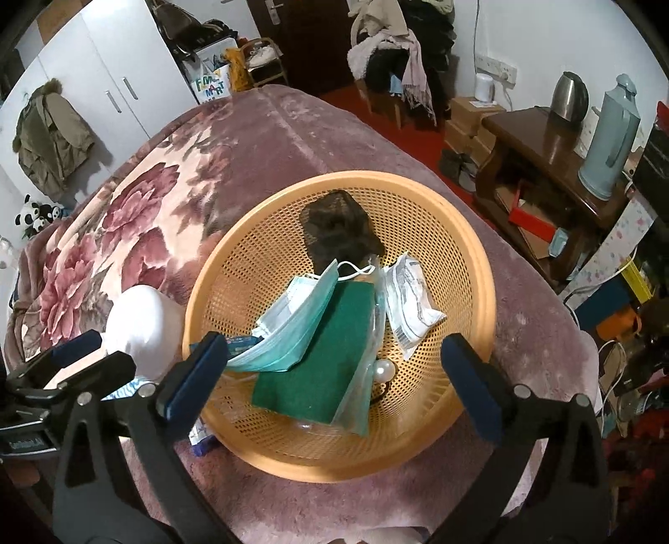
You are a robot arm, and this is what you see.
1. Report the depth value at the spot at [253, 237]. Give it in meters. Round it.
0.29 meters.
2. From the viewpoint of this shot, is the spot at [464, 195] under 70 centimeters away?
No.
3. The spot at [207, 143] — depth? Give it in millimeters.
677 millimeters.
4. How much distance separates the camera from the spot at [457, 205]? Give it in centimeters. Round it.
38 centimeters.
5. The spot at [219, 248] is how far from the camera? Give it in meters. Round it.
0.27 meters.
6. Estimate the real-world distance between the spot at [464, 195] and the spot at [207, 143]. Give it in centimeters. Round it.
106 centimeters.
